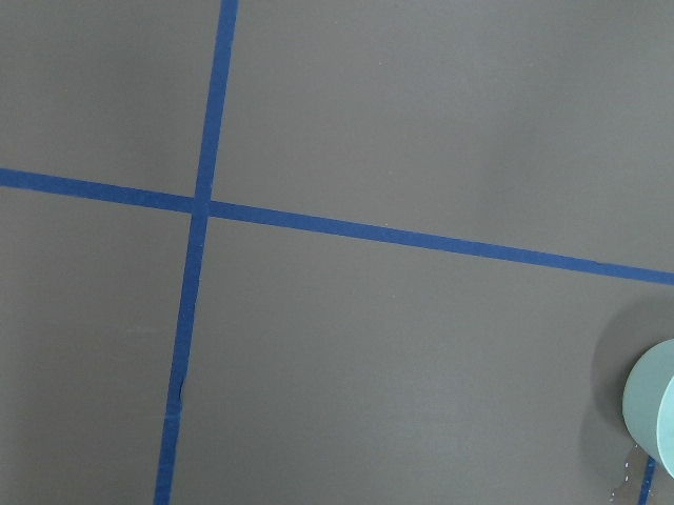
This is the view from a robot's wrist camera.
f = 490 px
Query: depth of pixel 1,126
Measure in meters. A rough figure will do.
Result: 0.28 m
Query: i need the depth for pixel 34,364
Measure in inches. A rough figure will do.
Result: 12 in
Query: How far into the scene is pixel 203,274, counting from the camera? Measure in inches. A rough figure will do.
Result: 12 in
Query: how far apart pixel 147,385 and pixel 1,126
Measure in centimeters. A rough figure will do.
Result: 17 cm
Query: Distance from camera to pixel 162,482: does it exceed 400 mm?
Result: no
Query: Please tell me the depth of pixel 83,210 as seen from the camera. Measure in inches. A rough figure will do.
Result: 11 in
